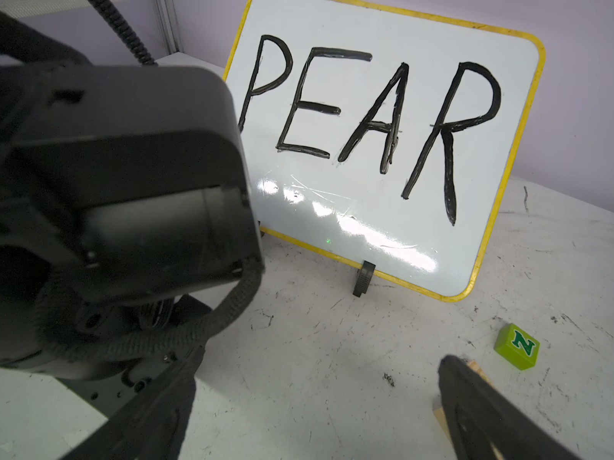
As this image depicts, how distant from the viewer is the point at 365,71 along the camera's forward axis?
0.975 feet

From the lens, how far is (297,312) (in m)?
0.280

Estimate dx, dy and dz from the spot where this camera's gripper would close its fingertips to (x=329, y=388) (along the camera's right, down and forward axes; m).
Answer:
(0.018, 0.087, 0.144)

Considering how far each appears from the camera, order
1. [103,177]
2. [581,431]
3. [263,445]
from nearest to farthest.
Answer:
[103,177] < [263,445] < [581,431]

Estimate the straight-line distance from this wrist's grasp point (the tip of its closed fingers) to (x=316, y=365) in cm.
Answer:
17.1

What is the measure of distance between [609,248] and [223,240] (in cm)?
57.6

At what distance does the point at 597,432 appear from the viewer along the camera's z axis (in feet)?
0.778

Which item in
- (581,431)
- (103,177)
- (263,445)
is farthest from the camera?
(581,431)

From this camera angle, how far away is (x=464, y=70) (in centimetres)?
27.6

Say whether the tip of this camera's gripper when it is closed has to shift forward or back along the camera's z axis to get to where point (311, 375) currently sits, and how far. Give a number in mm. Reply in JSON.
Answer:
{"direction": "forward", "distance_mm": 148}

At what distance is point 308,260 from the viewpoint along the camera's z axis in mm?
320

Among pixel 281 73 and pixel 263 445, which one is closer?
pixel 263 445

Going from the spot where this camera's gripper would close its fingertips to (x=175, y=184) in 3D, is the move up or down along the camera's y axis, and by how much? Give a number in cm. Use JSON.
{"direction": "up", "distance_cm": 6.0}

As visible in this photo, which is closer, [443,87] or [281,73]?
[443,87]

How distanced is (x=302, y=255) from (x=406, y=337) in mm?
145

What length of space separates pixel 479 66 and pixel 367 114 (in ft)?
0.414

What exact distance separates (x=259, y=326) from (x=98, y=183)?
22.9 cm

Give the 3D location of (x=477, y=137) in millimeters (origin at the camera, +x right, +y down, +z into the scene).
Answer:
(183, -93, 270)

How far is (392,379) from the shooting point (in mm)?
249

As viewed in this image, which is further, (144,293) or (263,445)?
(263,445)

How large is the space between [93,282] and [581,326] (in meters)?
0.458

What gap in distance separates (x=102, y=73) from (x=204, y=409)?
9.31 inches

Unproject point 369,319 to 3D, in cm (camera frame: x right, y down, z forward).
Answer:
(6.9, 9.1, 28.2)

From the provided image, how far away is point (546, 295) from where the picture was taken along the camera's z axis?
1.056ft

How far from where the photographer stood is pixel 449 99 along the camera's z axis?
0.277m

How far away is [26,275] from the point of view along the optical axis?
80 mm

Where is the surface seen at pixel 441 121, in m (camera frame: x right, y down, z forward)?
(0.148, -0.111, 0.278)
